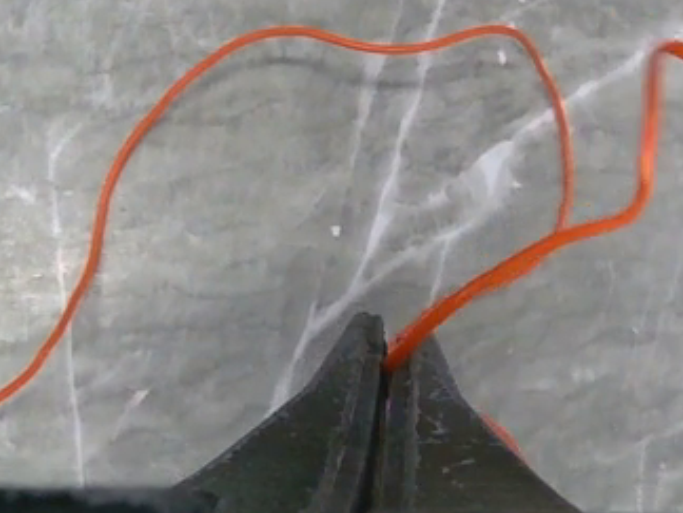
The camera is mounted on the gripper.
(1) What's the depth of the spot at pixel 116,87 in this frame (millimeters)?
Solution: 227
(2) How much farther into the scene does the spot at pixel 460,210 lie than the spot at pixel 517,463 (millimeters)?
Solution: 157
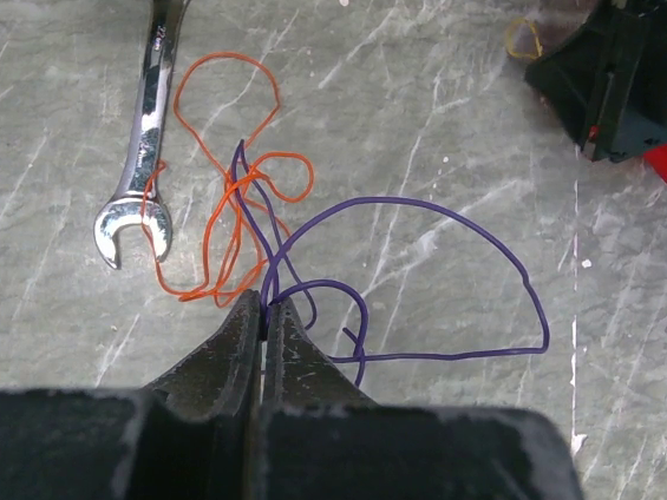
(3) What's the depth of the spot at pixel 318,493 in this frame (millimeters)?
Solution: 31
